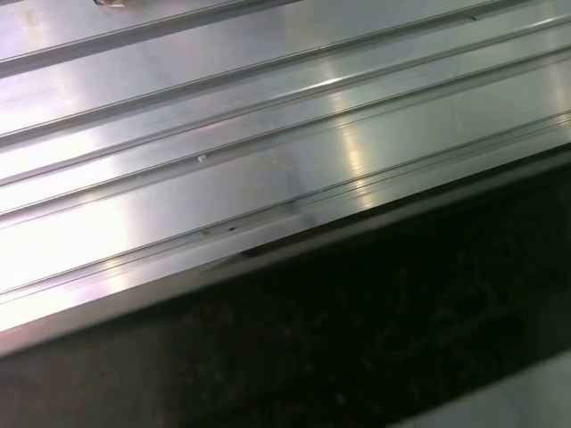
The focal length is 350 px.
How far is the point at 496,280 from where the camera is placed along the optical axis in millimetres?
207

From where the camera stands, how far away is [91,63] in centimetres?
19.4

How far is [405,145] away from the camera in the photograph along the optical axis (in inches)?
8.37

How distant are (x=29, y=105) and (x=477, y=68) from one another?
26.2 centimetres

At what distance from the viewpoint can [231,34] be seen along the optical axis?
20.2 cm

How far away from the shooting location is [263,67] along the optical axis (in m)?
0.20

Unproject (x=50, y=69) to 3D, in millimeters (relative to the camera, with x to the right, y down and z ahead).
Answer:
(-129, -82, 191)

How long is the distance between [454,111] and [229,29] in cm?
14.4

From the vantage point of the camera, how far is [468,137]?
0.22 m

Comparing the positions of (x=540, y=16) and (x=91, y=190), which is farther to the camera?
(x=540, y=16)

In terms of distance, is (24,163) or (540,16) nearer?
(24,163)

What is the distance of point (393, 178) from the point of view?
21.3cm

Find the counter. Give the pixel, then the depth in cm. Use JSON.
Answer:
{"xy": [268, 134], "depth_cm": 20.3}

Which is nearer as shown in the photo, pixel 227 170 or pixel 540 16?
pixel 227 170

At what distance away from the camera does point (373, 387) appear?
196 mm

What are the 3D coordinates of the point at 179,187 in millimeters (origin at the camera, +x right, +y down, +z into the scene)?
(-60, -17, 198)

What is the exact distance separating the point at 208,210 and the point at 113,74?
92 mm

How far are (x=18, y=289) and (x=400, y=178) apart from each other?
226 mm
